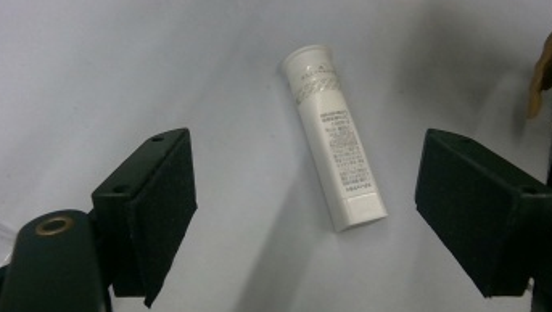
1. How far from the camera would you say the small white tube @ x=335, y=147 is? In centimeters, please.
~15.3 centimetres.
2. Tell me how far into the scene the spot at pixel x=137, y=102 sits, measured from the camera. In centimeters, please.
~17.5 centimetres.
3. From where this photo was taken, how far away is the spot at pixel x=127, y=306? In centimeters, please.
~13.6 centimetres.
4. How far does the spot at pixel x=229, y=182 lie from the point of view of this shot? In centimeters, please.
~16.3 centimetres.
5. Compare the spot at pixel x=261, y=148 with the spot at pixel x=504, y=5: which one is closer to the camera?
The spot at pixel x=261, y=148.
